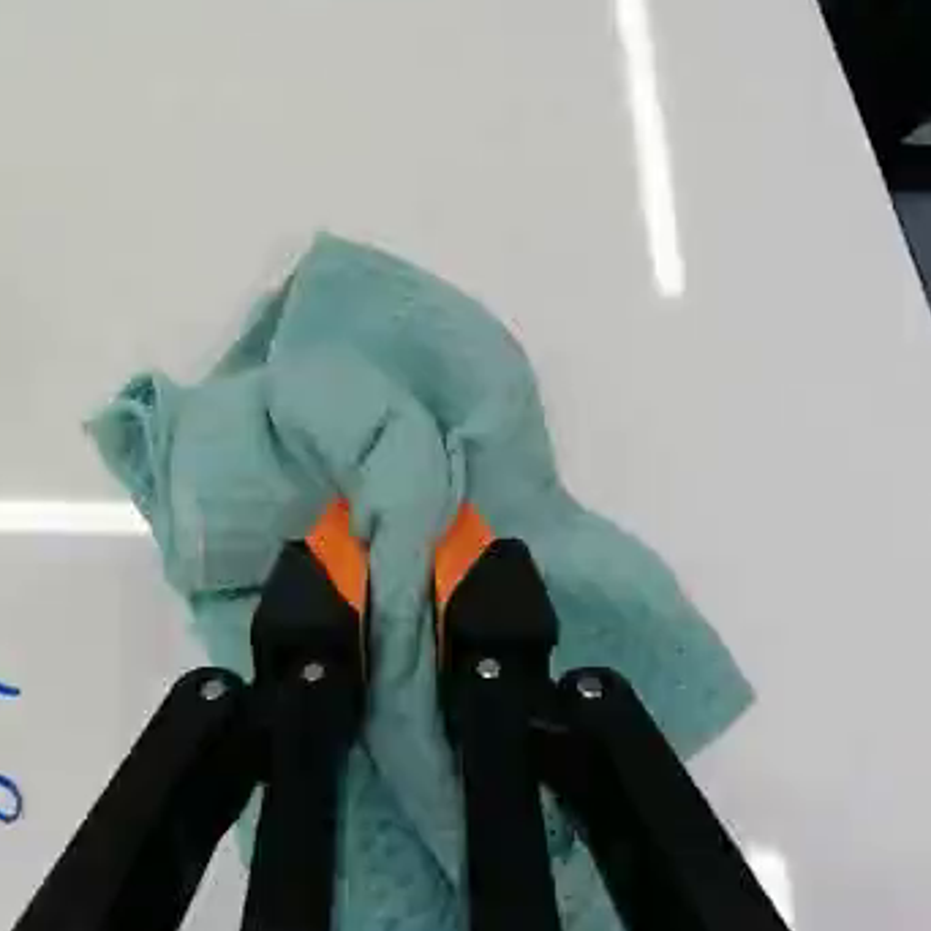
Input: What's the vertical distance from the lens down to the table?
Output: Around 8.9 inches
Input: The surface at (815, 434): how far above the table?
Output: Around 0.0 inches
